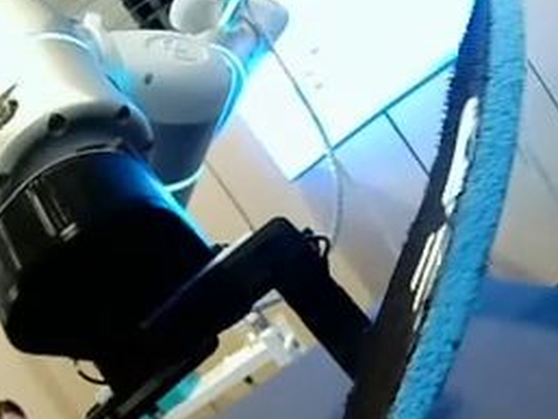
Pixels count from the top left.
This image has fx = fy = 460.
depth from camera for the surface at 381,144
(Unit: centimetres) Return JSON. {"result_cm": 206.3}
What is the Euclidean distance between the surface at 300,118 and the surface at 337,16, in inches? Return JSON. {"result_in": 16.9}
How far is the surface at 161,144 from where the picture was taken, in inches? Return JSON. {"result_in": 12.4}
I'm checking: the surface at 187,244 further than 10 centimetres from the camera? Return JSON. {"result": true}
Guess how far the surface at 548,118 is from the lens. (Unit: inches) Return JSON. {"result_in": 78.4}
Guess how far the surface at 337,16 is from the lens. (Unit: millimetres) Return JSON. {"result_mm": 1597}
